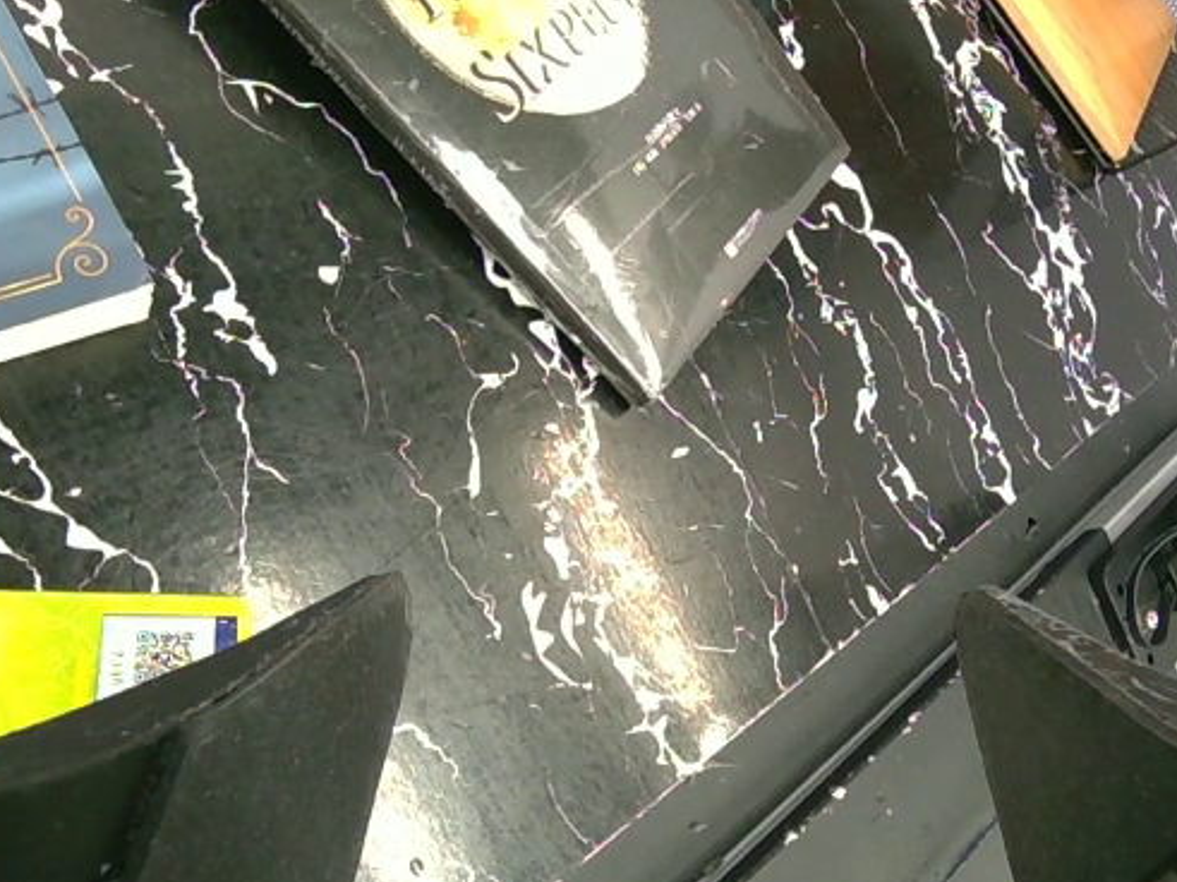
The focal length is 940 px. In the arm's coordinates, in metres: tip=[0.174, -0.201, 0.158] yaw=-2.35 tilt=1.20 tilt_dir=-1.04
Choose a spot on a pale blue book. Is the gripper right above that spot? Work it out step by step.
Pale blue book: at (39, 267)
Going straight down, the gripper lands at: (399, 658)
Offset right in the picture ~ -0.100 m
Offset up in the picture ~ 0.083 m
Picture right, in the arm's axes = (cos(yaw), sin(yaw)) = (cos(-2.35), sin(-2.35)) = (-0.703, -0.711)
Picture up, in the arm's axes = (-sin(yaw), cos(yaw)) = (0.711, -0.703)
Move = offset right * picture right + offset up * picture up = -0.100 * (-0.703, -0.711) + 0.083 * (0.711, -0.703) = (0.129, 0.013) m
Target = tip + move = (0.174, -0.201) + (0.129, 0.013) = (0.303, -0.188) m
Length of the move = sqrt(0.129**2 + 0.013**2) = 0.130 m
Lined up (within 0.02 m)? 0.130 >= 0.02, so no
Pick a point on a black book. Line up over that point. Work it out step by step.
Black book: at (566, 63)
Going straight down, the gripper lands at: (399, 658)
Offset right in the picture ~ 0.026 m
Offset up in the picture ~ 0.191 m
Picture right, in the arm's axes = (cos(yaw), sin(yaw)) = (cos(-2.35), sin(-2.35)) = (-0.703, -0.711)
Picture up, in the arm's axes = (-sin(yaw), cos(yaw)) = (0.711, -0.703)
Move = offset right * picture right + offset up * picture up = 0.026 * (-0.703, -0.711) + 0.191 * (0.711, -0.703) = (0.118, -0.153) m
Target = tip + move = (0.174, -0.201) + (0.118, -0.153) = (0.292, -0.354) m
Length of the move = sqrt(0.118**2 + (-0.153)**2) = 0.193 m
Lined up already (within 0.02 m)? 0.193 >= 0.02, so no
